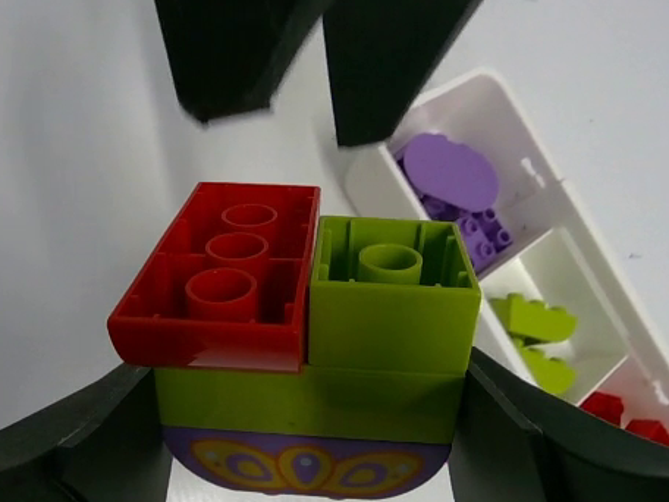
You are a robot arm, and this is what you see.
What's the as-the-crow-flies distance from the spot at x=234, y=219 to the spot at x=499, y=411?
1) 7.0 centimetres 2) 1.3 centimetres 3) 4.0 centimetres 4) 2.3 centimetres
1)

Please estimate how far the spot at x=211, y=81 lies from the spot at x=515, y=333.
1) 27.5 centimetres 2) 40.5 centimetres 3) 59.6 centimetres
1)

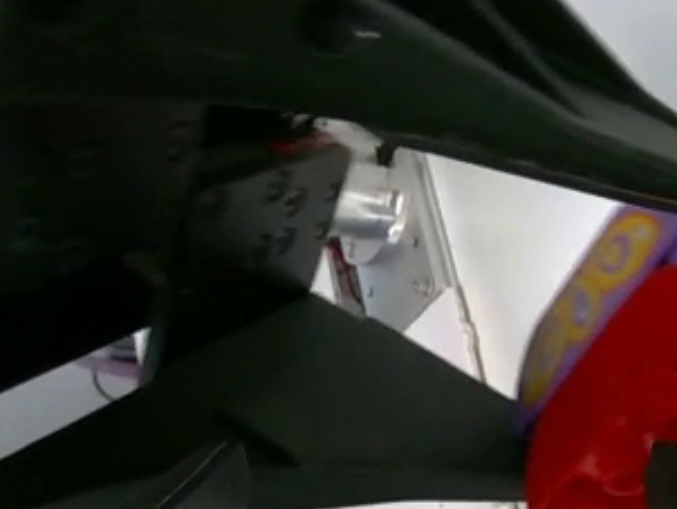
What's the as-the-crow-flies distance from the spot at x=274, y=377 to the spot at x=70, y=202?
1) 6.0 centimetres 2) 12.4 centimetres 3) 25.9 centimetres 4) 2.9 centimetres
1)

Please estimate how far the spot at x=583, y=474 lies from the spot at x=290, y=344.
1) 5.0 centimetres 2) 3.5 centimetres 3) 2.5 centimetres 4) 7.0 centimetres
4)

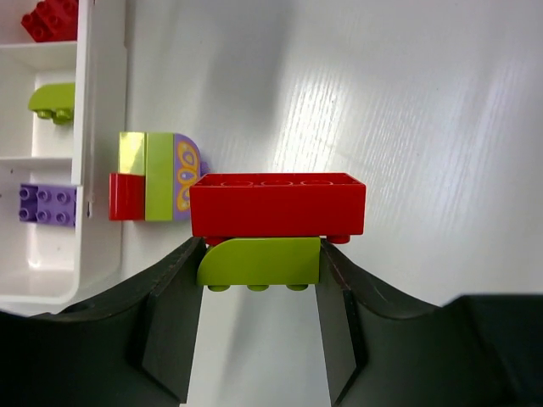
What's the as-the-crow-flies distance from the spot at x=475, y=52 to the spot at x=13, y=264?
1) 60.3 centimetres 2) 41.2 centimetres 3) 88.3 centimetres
2)

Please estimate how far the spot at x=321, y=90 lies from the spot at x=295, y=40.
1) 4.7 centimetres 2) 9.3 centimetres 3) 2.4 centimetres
1)

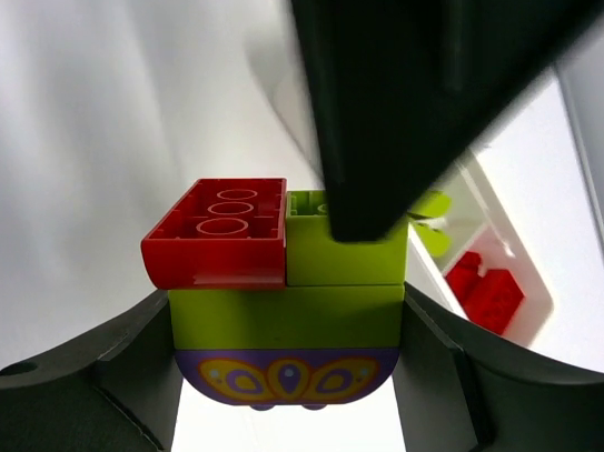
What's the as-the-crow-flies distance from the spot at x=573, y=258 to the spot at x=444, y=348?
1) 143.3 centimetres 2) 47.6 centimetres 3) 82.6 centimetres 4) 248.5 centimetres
2)

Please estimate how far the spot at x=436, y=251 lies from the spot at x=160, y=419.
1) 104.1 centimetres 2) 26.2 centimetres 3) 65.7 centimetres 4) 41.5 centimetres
2)

